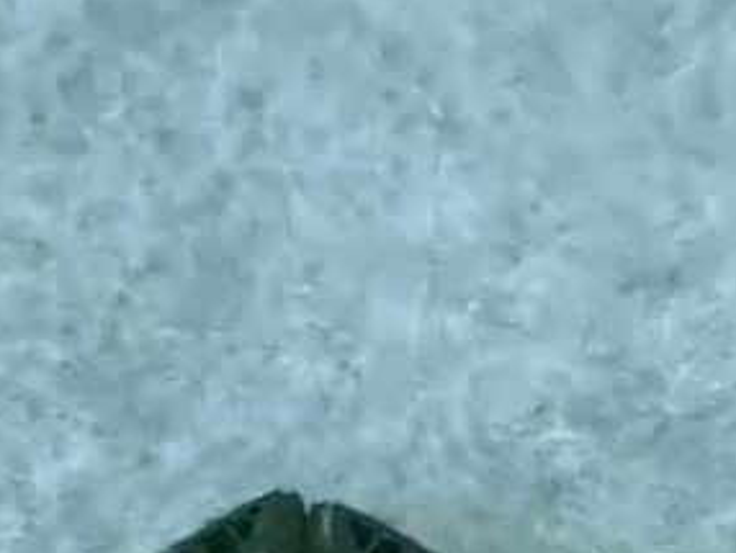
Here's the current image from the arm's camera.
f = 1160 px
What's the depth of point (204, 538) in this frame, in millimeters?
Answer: Roughly 106 millimeters
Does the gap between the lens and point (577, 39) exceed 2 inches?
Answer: Yes
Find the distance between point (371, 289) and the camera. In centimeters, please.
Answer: Roughly 11.3 centimeters
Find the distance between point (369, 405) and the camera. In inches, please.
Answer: Roughly 4.7 inches
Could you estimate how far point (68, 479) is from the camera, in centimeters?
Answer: Roughly 12.2 centimeters
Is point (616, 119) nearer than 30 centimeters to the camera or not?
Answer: Yes
